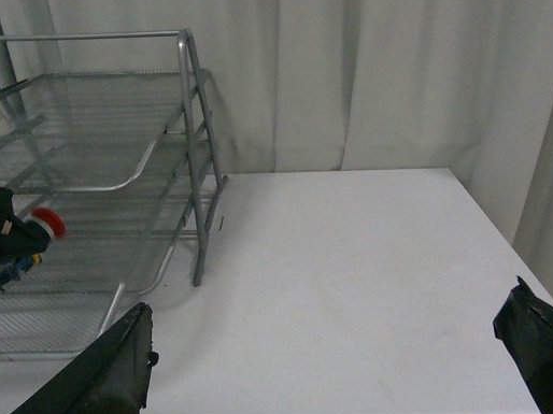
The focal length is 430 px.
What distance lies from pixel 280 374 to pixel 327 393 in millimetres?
47

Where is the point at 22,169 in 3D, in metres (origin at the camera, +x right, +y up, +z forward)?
(-0.286, 0.042, 0.477)

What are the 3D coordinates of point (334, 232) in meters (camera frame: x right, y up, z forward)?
(0.079, -0.036, 0.593)

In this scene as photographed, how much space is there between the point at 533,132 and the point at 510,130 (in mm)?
31

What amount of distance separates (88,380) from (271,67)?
614mm

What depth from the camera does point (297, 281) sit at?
509mm

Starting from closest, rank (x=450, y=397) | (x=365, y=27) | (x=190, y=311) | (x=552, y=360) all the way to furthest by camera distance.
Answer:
(x=552, y=360) < (x=450, y=397) < (x=190, y=311) < (x=365, y=27)

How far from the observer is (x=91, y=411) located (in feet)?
0.242

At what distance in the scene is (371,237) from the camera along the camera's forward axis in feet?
1.906

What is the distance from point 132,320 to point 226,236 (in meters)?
0.499

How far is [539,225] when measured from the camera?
0.732 meters

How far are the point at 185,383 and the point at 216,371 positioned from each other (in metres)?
0.030

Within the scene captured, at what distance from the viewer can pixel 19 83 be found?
1.924ft

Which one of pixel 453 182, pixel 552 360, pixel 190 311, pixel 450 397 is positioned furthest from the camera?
pixel 453 182

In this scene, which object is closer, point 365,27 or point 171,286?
point 171,286

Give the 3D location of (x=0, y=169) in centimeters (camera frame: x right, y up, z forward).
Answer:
(-31.2, 4.3, 48.0)

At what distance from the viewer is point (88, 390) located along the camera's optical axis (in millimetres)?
73

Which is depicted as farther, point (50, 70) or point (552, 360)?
point (50, 70)

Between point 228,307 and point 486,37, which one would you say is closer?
point 228,307

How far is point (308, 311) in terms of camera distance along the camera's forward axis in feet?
1.533

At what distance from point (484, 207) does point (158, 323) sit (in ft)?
1.843

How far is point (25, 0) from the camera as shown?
57.6 centimetres

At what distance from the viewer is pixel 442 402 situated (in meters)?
0.366
